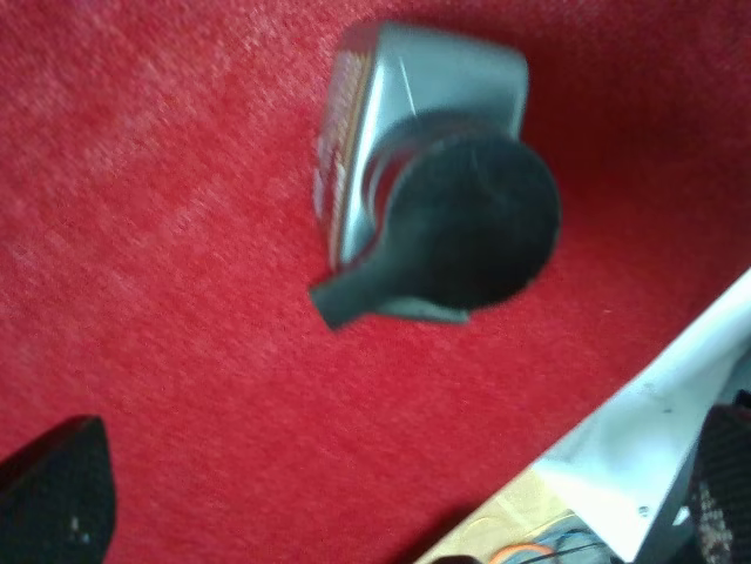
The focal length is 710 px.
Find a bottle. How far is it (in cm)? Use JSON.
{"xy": [439, 210], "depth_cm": 12.2}
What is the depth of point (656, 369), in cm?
47.5
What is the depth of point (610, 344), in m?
0.288
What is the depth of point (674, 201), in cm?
27.2
